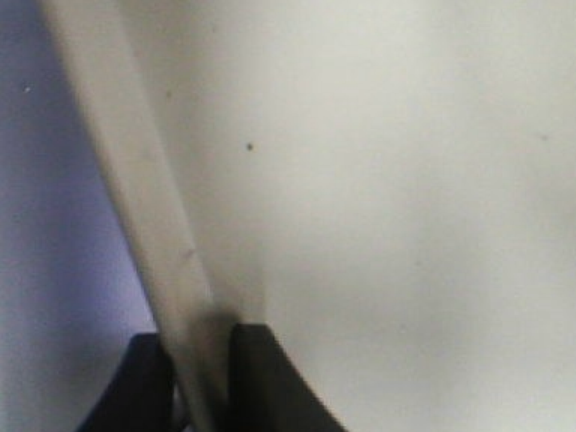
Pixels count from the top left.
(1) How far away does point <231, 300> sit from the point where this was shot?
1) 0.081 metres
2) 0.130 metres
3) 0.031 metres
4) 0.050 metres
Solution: 2
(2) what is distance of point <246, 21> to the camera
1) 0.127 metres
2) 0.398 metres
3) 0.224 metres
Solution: 1
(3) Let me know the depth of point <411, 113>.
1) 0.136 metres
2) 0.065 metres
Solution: 1
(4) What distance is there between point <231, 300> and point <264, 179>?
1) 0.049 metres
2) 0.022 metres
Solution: 2
